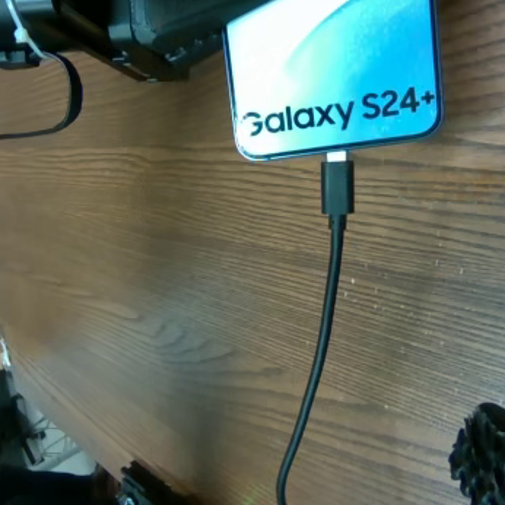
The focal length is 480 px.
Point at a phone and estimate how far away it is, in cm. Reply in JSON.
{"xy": [333, 59], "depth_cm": 16.9}
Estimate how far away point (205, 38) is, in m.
0.180
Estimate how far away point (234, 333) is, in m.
0.376
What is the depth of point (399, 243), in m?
0.258
